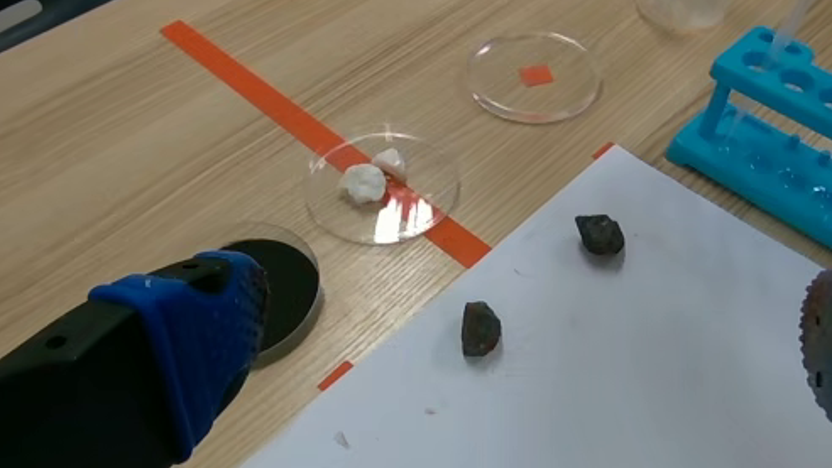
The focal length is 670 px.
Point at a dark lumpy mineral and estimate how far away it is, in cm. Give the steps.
Pixel: (481, 326)
Opposite edges: (481, 301), (481, 355)
Apparent span = 355 - 301 = 54 px
Real span ≈ 2.6 cm
Depth = focal length × real span / apparent span = 670 × 2.6 / 54 = 32.3 cm
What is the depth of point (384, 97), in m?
0.445
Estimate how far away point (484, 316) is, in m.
0.323
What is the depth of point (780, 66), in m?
0.346
